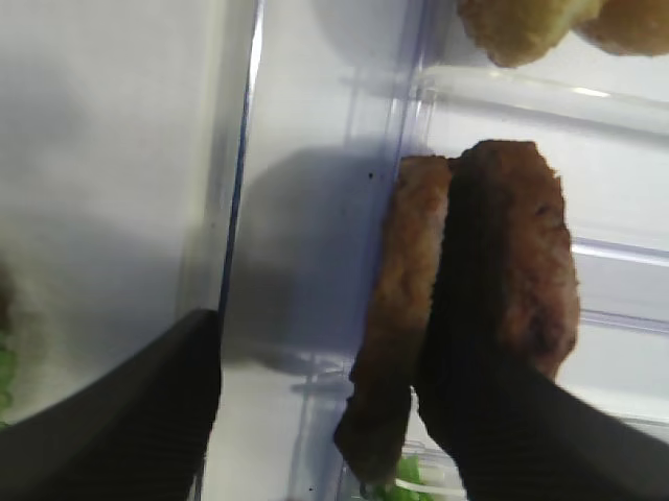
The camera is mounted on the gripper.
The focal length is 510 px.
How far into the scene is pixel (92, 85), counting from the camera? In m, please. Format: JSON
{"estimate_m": 0.182}
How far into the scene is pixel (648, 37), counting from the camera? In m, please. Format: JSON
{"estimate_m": 0.124}
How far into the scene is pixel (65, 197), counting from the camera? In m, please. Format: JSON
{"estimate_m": 0.190}
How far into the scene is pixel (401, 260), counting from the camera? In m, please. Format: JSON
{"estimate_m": 0.114}
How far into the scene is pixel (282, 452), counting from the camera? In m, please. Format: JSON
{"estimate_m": 0.218}
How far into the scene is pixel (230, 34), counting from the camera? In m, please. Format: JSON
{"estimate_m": 0.181}
